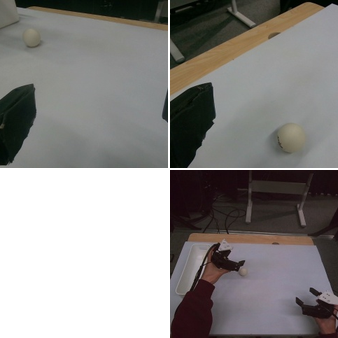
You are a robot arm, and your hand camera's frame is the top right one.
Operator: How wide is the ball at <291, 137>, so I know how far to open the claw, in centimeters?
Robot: 3.9
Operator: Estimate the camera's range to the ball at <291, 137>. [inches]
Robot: 7.8
